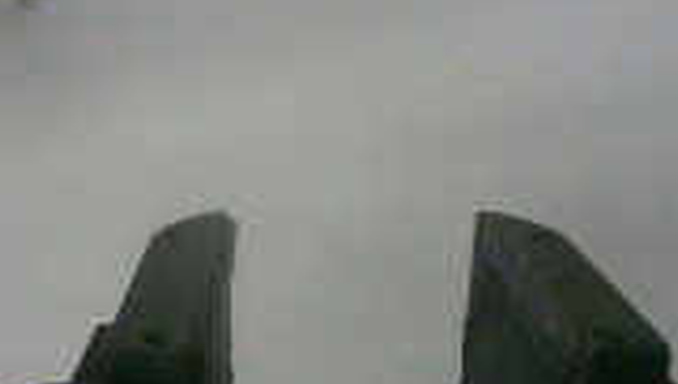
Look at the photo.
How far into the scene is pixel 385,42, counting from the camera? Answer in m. 0.201m or so.
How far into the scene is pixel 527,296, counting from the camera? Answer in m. 0.084m or so.
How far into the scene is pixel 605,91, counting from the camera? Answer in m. 0.171m or so.
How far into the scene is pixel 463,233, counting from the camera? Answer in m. 0.165m or so.
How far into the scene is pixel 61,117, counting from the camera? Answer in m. 0.231m or so.
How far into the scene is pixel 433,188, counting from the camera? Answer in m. 0.173m or so.
